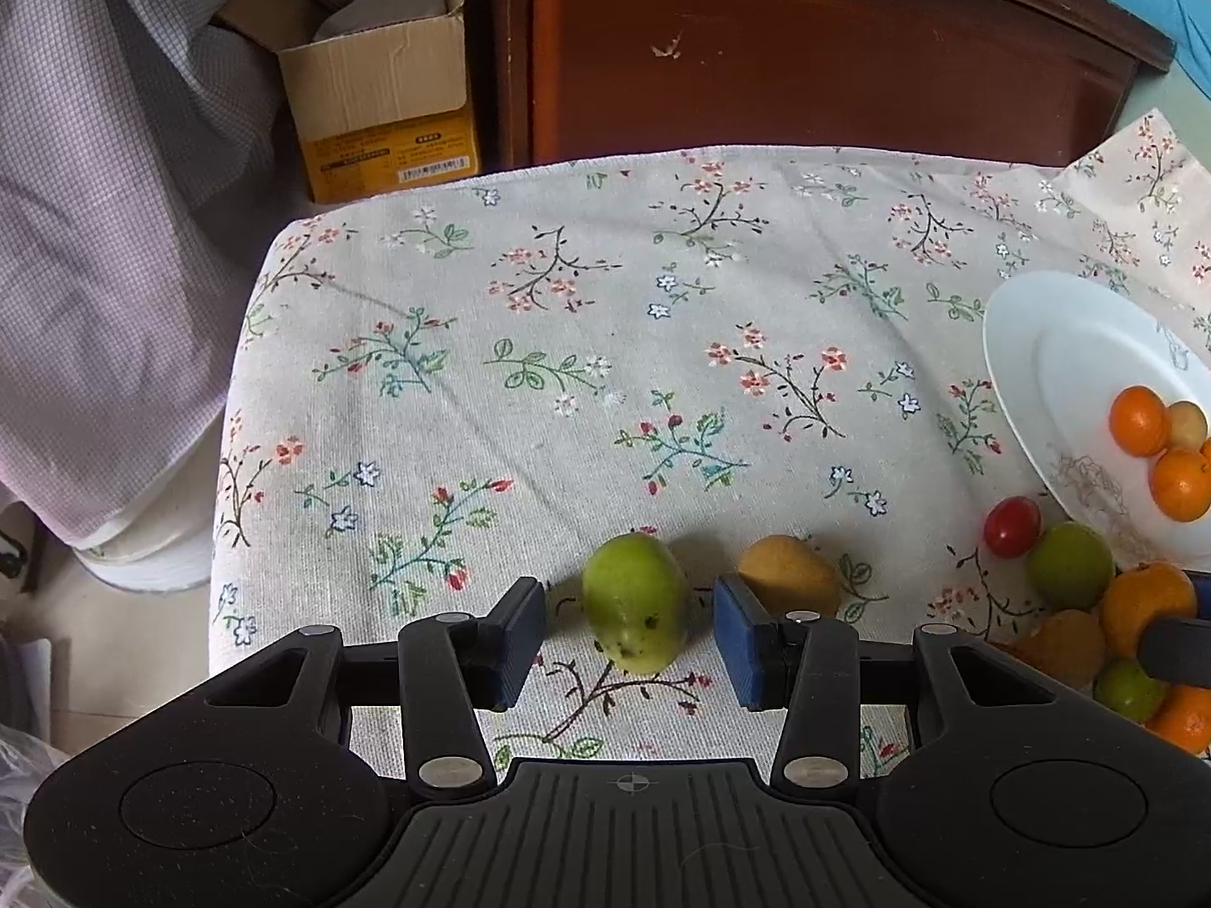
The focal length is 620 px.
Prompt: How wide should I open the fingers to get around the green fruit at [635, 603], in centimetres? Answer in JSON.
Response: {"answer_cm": 2.8}

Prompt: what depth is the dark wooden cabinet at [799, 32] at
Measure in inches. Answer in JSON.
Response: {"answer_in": 10.4}

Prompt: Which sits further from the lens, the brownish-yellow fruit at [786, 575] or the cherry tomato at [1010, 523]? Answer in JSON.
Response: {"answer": "cherry tomato"}

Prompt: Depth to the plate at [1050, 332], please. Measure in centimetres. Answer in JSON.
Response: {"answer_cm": 26.0}

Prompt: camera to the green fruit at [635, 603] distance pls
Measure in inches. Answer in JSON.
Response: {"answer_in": 5.9}

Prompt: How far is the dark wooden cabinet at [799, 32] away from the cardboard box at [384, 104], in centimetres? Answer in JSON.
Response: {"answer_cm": 26.6}

